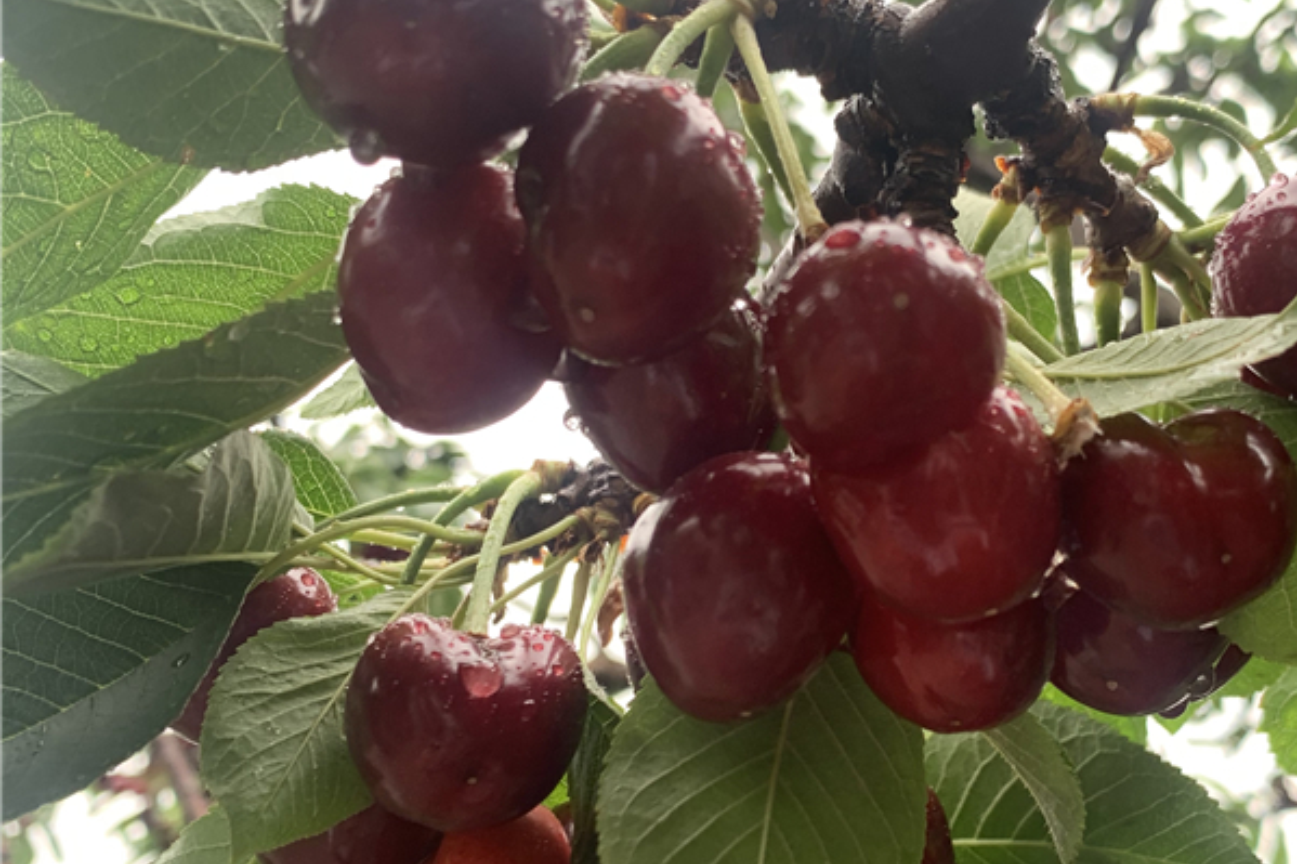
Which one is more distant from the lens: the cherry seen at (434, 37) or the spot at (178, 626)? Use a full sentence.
Between the spot at (178, 626) and the cherry seen at (434, 37), the one that lies farther from the camera is the spot at (178, 626).
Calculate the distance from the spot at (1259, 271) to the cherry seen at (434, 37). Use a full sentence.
distance from the spot at (1259, 271) to the cherry seen at (434, 37) is roughly 3.2 inches
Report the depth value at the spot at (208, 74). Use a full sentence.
In this image, the depth of the spot at (208, 74) is roughly 7.1 inches.
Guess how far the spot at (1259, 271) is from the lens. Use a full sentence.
The camera sees the spot at (1259, 271) at a depth of 7.1 inches.
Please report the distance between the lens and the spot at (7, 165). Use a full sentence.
Measured from the camera, the spot at (7, 165) is 7.7 inches away.
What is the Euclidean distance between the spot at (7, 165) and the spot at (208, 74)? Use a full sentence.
As the crow flies, the spot at (7, 165) to the spot at (208, 74) is 1.2 inches.
